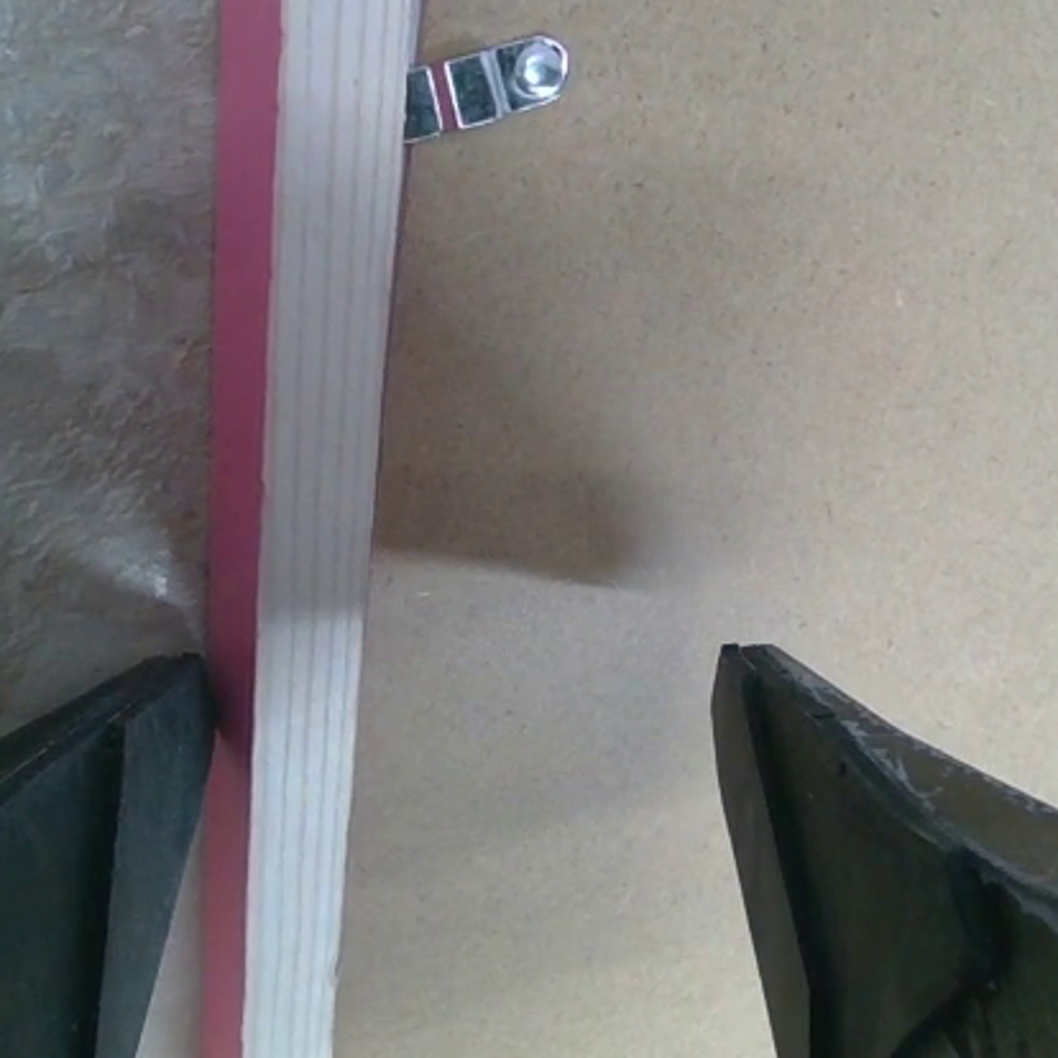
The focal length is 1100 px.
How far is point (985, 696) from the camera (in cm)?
20.2
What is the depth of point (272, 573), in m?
0.13
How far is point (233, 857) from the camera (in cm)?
15.0
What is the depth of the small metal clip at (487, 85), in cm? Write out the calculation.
True span ≈ 2.0 cm
Edge pixels: (407, 107), (567, 64)
Span in pixels = √((567 − 407)² + (107 − 64)²) = 166 px
Depth = focal length × true span ÷ span in pixels = 1100 × 2.0 ÷ 166 = 13.3 cm
